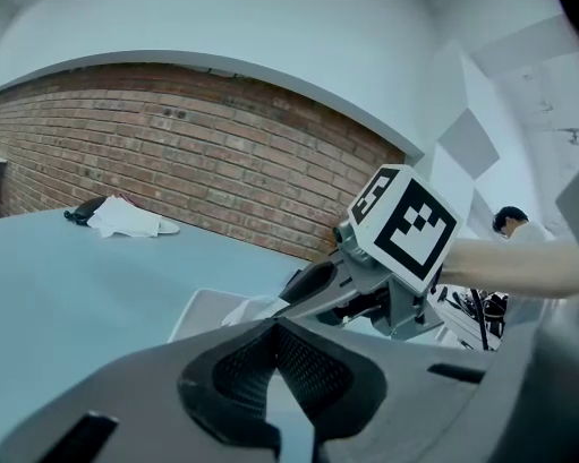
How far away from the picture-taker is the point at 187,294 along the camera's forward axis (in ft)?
0.82

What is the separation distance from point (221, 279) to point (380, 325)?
31.1cm

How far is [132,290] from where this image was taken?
19.3 cm

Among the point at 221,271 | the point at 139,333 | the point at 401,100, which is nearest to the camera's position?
the point at 139,333

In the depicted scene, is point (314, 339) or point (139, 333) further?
point (139, 333)

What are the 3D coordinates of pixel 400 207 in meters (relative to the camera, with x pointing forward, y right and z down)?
(0.108, 0.076, -0.016)

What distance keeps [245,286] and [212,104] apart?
726 mm

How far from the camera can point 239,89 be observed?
1.926ft

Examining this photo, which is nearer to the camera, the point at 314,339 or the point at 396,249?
the point at 314,339

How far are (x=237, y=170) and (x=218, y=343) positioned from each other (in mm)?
684

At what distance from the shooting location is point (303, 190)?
72.4 centimetres

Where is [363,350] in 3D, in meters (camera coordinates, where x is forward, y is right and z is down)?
(0.064, 0.033, 0.052)

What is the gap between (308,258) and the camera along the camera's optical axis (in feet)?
2.58

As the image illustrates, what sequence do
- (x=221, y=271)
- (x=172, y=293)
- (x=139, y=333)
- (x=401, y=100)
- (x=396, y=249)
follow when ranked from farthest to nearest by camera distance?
(x=401, y=100) > (x=221, y=271) > (x=172, y=293) > (x=139, y=333) > (x=396, y=249)

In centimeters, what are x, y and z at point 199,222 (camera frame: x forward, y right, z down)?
(65.9, -37.4, -4.0)

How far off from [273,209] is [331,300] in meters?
0.61

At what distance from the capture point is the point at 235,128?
619 mm

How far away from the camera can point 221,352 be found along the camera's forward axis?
5.9 centimetres

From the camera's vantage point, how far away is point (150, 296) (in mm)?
204

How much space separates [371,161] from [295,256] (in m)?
0.58

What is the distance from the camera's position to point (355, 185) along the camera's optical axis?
0.77 meters

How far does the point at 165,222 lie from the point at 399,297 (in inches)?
25.82

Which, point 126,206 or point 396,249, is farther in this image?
point 126,206
